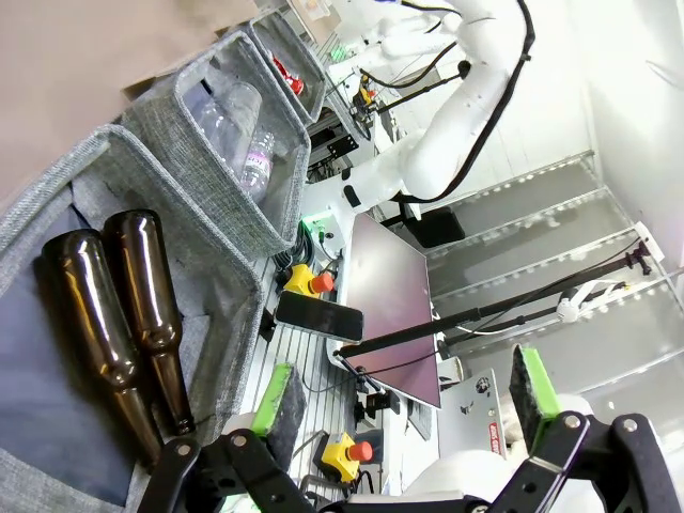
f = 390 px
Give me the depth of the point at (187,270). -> Approximately 0.375 m.
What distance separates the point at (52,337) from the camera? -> Approximately 0.233 m.
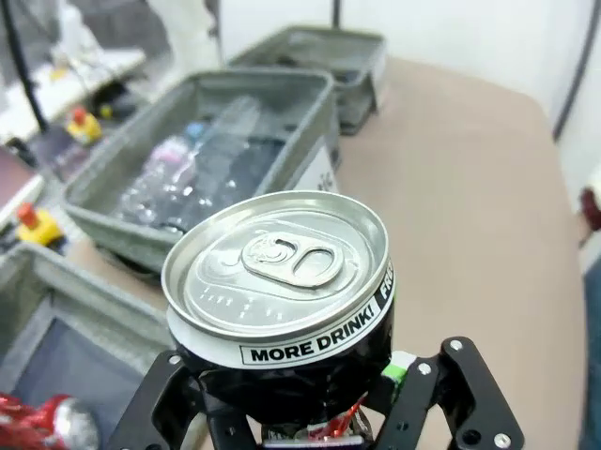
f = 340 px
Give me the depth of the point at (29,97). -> Approximately 0.451 m.
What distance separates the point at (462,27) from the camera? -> Approximately 0.916 m.
